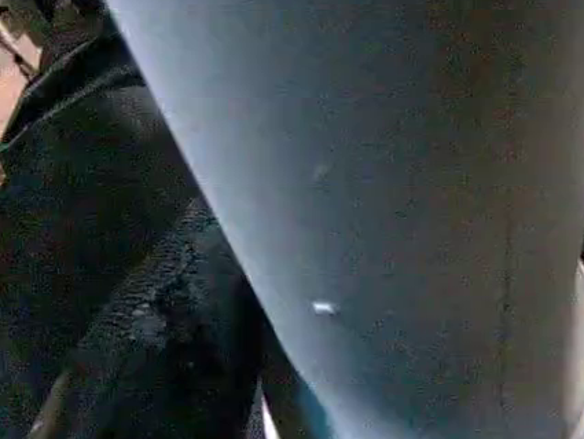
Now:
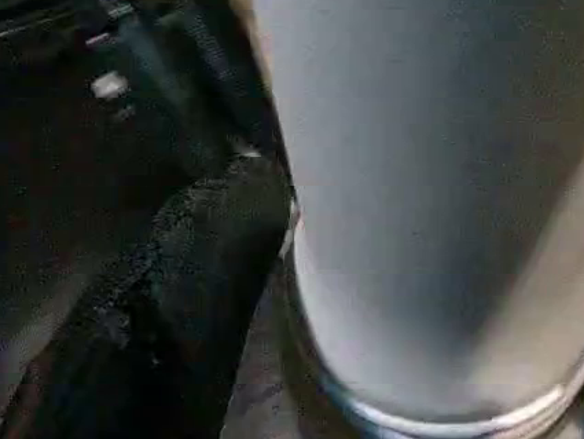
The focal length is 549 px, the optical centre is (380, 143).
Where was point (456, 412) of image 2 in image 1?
out of view
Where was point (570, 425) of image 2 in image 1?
out of view
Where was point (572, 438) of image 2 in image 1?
out of view
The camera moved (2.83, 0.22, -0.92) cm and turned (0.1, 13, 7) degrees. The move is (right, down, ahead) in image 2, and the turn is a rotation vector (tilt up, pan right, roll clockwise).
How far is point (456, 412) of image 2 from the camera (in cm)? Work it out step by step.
In image 1: out of view, so can't triangulate
Estimated depth ≈ 7.6 cm
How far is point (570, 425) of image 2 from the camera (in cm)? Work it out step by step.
In image 1: out of view, so can't triangulate
Estimated depth ≈ 8.0 cm
